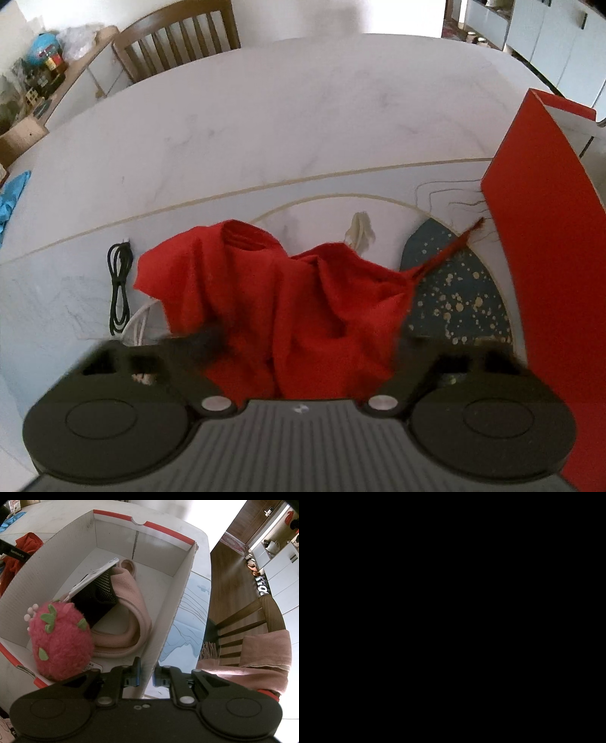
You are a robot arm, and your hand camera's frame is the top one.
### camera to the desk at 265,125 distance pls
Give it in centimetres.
26.7 cm

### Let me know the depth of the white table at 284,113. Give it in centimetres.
27.2 cm

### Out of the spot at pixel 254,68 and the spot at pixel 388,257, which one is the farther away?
the spot at pixel 254,68

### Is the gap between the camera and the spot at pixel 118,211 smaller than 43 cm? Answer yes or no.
yes

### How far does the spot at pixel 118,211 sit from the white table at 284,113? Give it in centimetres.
20.1 cm

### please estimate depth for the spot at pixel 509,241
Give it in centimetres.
17.3 cm

